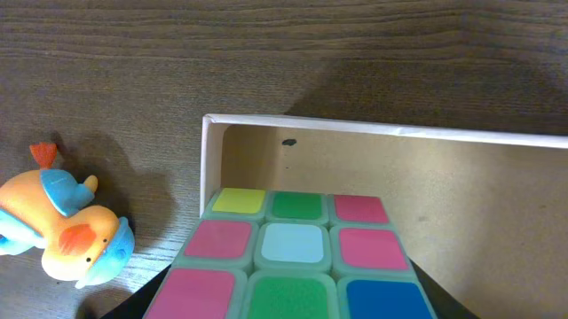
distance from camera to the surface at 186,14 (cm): 19.4
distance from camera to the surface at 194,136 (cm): 20.6
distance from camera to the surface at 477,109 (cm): 16.2
